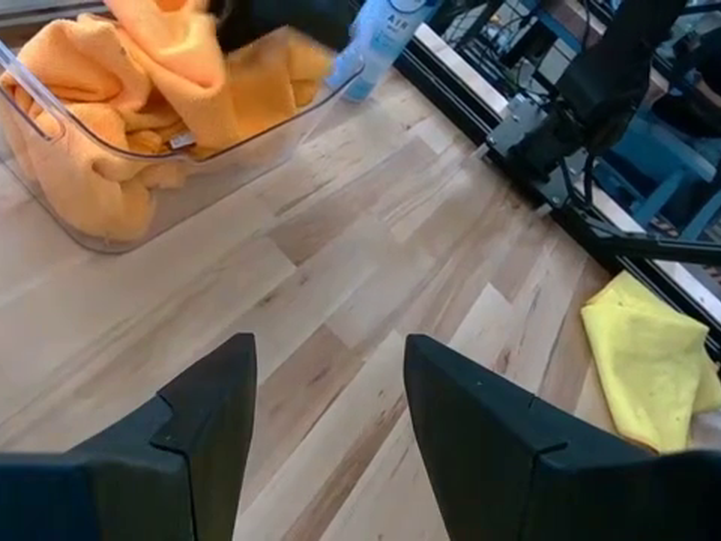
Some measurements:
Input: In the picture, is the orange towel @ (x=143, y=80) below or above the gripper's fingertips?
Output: The orange towel @ (x=143, y=80) appears above the gripper's fingertips in the picture.
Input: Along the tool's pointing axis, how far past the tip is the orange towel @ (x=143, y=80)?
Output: Looks like 0.214 meters.
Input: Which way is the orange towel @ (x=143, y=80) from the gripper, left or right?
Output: For the orange towel @ (x=143, y=80), it's left.
